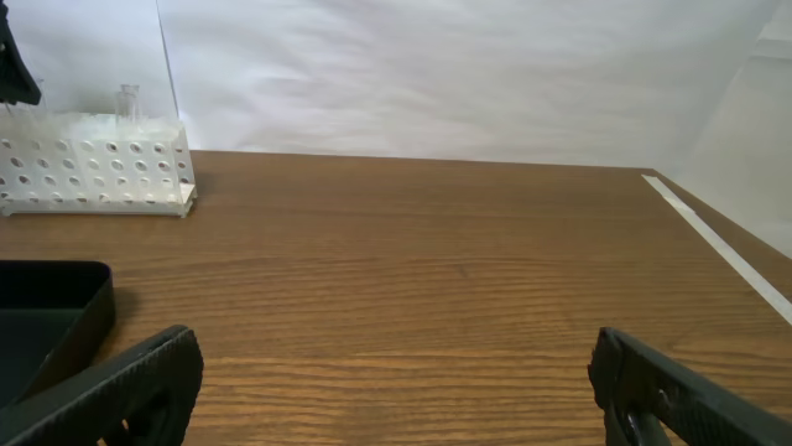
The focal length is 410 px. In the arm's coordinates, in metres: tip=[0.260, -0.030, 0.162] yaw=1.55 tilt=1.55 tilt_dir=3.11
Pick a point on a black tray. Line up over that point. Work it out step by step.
Black tray: pixel (56, 292)
Where the gripper would land: below the image
Error right in the image ≈ -0.253 m
Error up in the image ≈ 0.170 m
Image right, in the arm's axes = (cos(yaw), sin(yaw)) = (cos(1.55), sin(1.55)) = (0.021, 1.000)
Image up, in the arm's axes = (-sin(yaw), cos(yaw)) = (-1.000, 0.021)
Move = error right × image right + error up × image up = -0.253 × (0.021, 1.000) + 0.170 × (-1.000, 0.021) = (-0.175, -0.249) m
Target = tip + move = (0.260, -0.030) + (-0.175, -0.249) = (0.085, -0.279) m
Length of the move = √((-0.175)² + (-0.249)²) = 0.304 m
Lined up before moving (within 0.02 m)? 0.304 ≥ 0.02, so no
